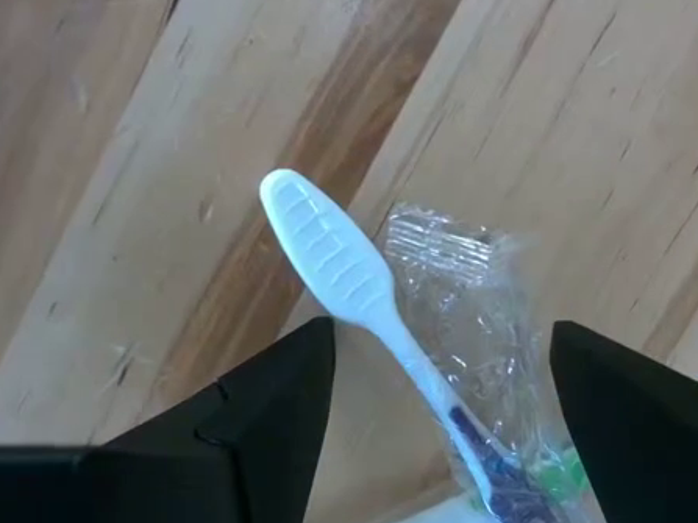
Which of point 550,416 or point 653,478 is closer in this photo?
point 653,478

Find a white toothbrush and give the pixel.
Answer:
[338, 264]

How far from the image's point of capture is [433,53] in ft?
0.316

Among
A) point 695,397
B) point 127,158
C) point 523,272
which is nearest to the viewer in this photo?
point 695,397

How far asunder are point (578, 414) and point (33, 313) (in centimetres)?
9.9

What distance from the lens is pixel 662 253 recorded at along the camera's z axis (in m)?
0.119

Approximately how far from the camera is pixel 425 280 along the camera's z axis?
0.105m

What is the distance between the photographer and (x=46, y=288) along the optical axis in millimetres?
94

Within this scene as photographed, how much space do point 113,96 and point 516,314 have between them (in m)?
0.090

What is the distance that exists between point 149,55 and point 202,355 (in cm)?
5.5

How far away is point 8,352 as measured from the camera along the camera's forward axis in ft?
0.312

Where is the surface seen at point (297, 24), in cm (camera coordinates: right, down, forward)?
(-0.9, -4.2, 9.0)

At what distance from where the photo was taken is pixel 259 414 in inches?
2.64

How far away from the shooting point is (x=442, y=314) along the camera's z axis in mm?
108

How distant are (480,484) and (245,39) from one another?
10.5cm

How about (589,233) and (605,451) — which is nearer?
(605,451)

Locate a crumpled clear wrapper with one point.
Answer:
[494, 350]

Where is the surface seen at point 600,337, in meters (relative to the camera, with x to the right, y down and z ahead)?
(0.047, 0.014, 0.090)

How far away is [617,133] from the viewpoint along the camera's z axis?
10.8 cm
